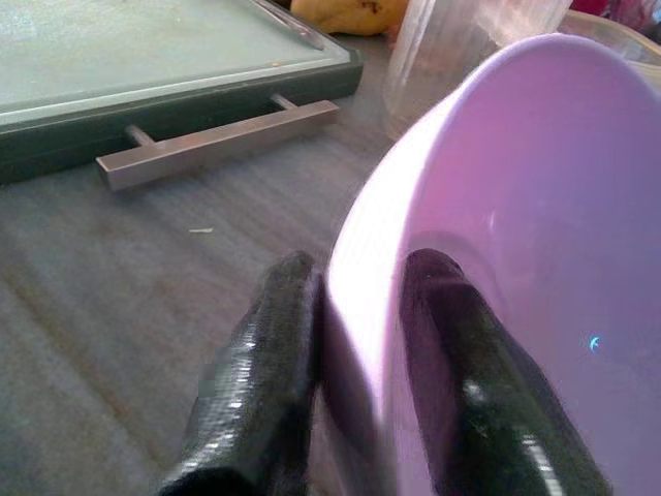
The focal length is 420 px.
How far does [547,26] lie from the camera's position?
0.644ft

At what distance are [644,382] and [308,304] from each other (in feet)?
0.48

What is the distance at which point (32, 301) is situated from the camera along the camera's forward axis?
5.08 inches

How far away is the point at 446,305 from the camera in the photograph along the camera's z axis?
7.1 centimetres

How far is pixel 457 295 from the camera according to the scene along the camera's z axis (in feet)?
0.24

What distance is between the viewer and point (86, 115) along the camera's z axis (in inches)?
6.68

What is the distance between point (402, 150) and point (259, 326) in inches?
1.77

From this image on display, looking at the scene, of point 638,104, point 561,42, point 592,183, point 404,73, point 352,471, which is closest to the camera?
point 352,471

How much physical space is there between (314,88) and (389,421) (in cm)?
23.0

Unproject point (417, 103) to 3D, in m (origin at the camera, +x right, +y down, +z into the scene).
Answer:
(0.051, -0.082, 0.245)

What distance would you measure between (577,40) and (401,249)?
0.07m

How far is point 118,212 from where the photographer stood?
162 millimetres

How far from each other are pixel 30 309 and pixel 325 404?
0.11m

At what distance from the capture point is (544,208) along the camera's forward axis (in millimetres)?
150

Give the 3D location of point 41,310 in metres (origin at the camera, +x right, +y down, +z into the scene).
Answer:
(-0.089, 0.021, 0.128)

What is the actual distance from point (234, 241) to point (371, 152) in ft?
0.34

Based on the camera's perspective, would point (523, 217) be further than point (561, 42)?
Yes

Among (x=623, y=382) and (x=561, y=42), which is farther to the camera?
(x=623, y=382)

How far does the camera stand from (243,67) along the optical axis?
23.0 centimetres

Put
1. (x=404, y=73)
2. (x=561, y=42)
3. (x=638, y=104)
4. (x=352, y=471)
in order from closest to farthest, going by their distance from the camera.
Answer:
(x=352, y=471)
(x=561, y=42)
(x=638, y=104)
(x=404, y=73)

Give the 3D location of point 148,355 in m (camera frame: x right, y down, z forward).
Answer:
(-0.055, 0.034, 0.126)

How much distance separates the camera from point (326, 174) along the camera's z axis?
0.21 metres

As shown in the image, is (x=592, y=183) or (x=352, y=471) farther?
(x=592, y=183)
